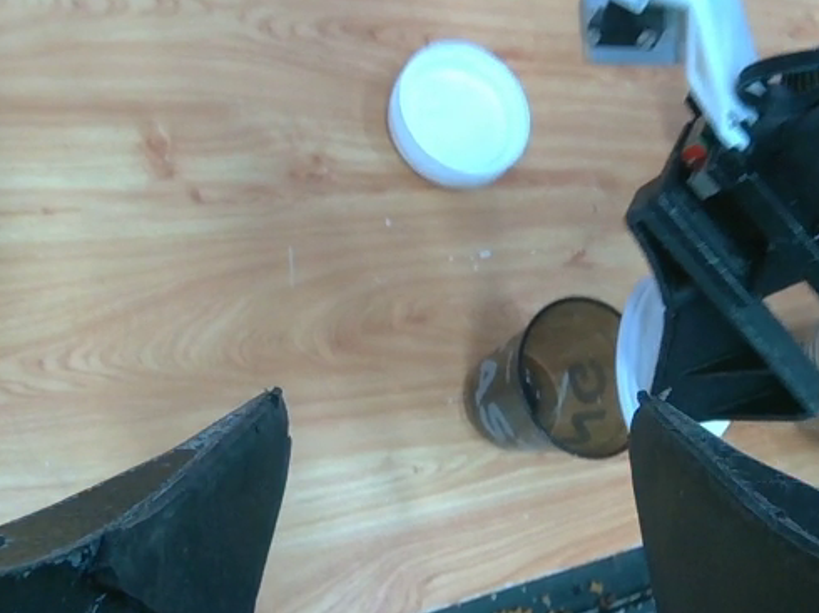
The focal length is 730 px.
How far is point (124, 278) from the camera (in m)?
0.385
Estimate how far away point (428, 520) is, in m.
0.426
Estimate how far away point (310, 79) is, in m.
0.463
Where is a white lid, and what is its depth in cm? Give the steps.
Position in the image: (460, 111)
Edge pixels: (406, 65), (509, 167)
Apparent size = sqrt((509 - 406)**2 + (167 - 65)**2) = 145 px
Real size ~ 9.1 cm
Depth = focal length * real size / apparent size = 730 * 9.1 / 145 = 45.8 cm
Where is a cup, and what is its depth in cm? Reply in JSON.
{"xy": [554, 381], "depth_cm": 47.4}
